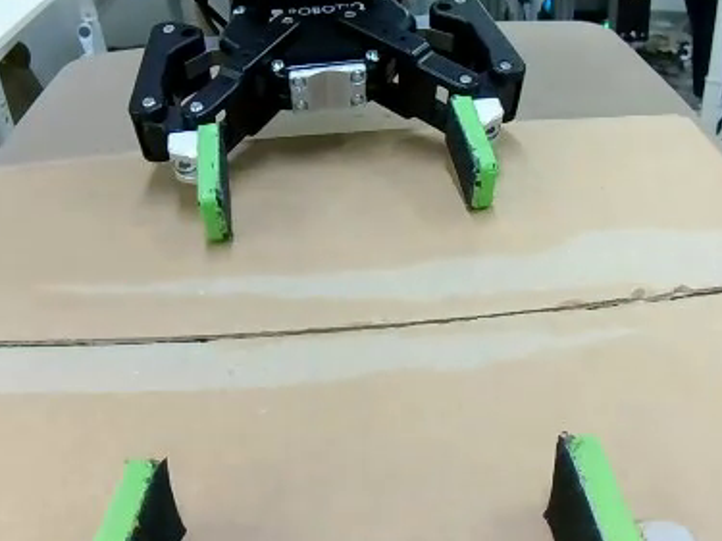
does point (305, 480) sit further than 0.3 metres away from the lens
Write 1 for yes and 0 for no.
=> 0
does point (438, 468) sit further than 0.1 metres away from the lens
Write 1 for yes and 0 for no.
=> 1
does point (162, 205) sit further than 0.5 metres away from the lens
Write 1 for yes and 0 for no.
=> 0
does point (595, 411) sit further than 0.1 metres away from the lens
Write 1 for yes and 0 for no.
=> 1
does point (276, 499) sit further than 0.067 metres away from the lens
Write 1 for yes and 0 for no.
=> 1
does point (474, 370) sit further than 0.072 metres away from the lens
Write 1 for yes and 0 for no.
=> 1
